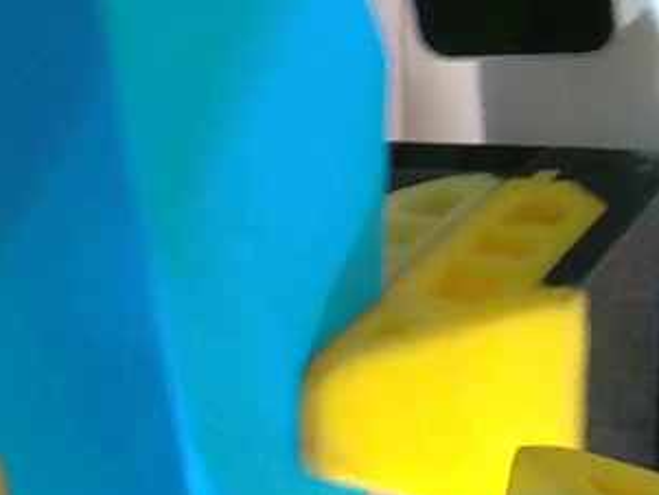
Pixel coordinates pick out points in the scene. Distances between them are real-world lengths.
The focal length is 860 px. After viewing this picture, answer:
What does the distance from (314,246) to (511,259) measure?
0.031m

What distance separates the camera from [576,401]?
11.7 centimetres

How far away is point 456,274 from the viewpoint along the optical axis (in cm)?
12.5

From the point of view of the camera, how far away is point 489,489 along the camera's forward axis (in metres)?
0.115

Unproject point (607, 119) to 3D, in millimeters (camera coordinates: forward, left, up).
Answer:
(180, -56, 26)

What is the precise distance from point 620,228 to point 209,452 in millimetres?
67

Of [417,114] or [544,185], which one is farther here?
[417,114]

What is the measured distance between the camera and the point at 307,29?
0.341 ft

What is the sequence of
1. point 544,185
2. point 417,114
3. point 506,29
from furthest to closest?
point 417,114 > point 506,29 > point 544,185

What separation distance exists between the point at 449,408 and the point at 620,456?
0.125 ft

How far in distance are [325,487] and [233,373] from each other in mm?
27

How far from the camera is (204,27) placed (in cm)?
9.1

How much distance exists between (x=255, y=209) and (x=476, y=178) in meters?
0.064

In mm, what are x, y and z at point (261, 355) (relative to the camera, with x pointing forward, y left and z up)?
(105, 8, -13)

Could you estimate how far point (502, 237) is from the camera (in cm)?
13.2

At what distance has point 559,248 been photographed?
0.126 meters

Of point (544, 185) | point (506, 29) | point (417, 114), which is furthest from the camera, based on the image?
point (417, 114)

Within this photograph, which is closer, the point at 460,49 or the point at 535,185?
the point at 535,185

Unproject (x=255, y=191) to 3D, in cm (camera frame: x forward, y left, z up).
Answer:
(10.0, 0.9, 0.7)

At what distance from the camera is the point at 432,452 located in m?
0.113

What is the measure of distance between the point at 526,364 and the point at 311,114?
42 mm

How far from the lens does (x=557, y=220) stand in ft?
0.451
